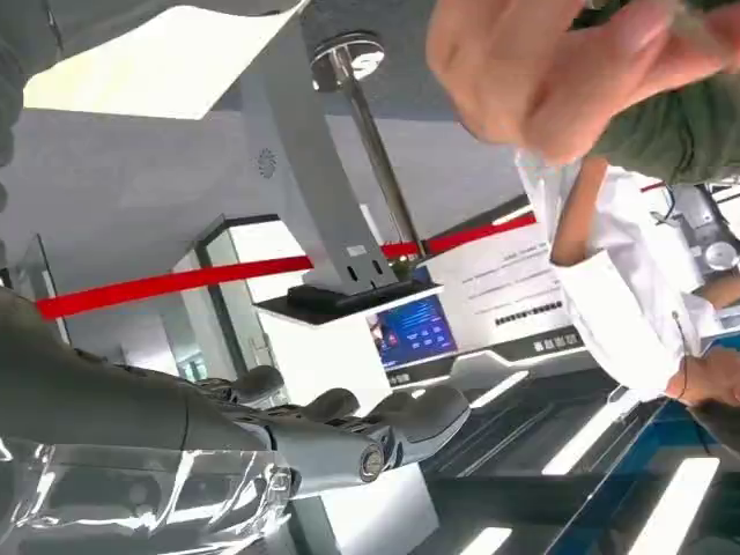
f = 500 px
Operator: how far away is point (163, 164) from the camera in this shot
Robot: 2388mm
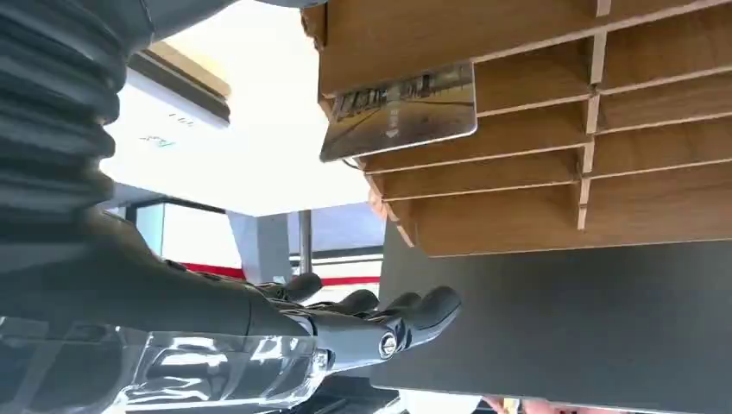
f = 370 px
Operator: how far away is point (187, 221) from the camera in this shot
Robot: 3577mm
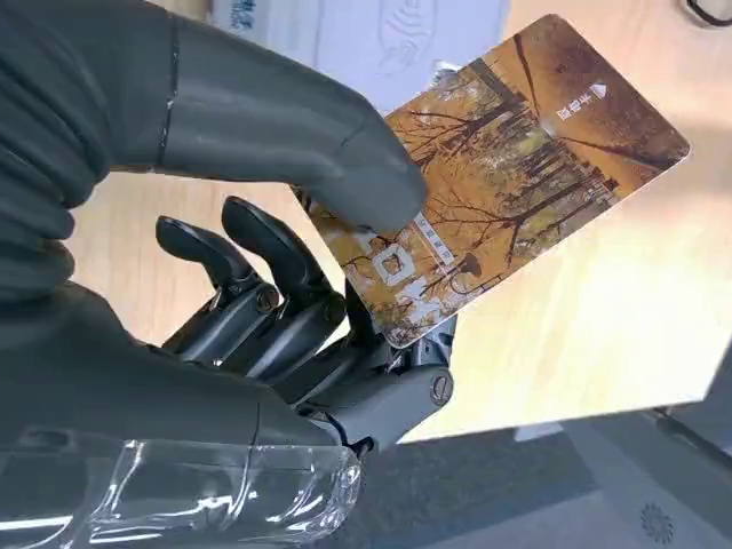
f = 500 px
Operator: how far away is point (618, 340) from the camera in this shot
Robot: 401mm
